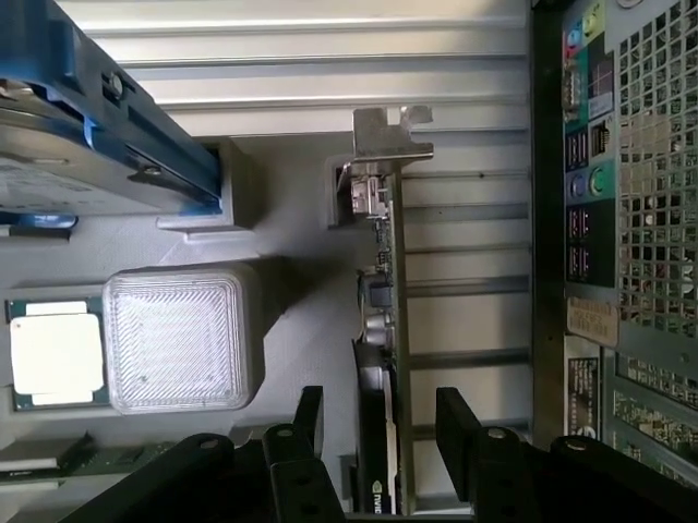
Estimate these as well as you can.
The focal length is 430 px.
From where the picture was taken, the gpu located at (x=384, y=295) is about 15.0 centimetres away.
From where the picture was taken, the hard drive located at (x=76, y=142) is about 9.3 centimetres away.
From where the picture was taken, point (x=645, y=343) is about 16.0 centimetres away.
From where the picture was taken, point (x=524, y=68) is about 22.5 centimetres away.
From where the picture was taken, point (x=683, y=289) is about 14.2 centimetres away.
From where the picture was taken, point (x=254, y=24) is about 22.1 centimetres away.
